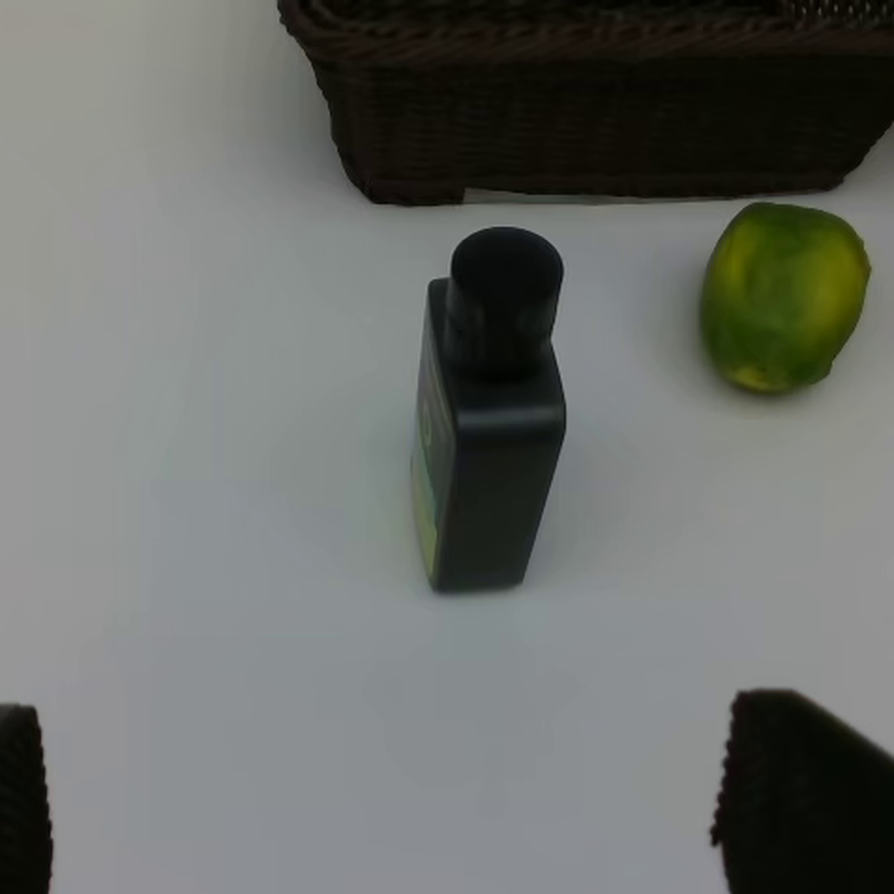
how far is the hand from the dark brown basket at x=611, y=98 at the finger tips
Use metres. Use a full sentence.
From the fingertips, the distance to the dark brown basket at x=611, y=98 comes to 0.405 metres.
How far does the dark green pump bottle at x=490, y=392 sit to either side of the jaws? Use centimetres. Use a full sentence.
Seen from the wrist camera, the dark green pump bottle at x=490, y=392 is offset from the fingertips by 3.8 centimetres right.
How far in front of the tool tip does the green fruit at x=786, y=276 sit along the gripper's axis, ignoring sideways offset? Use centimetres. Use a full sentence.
Counting only the direction the gripper points, the green fruit at x=786, y=276 is ahead of the jaw tips by 32.3 centimetres.
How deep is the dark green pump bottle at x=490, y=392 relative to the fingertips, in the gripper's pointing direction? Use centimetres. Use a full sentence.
Projected onto the approach axis, the distance from the fingertips to the dark green pump bottle at x=490, y=392 comes to 21.4 centimetres.
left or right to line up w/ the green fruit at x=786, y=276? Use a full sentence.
With the gripper as reference, the green fruit at x=786, y=276 sits to the right.
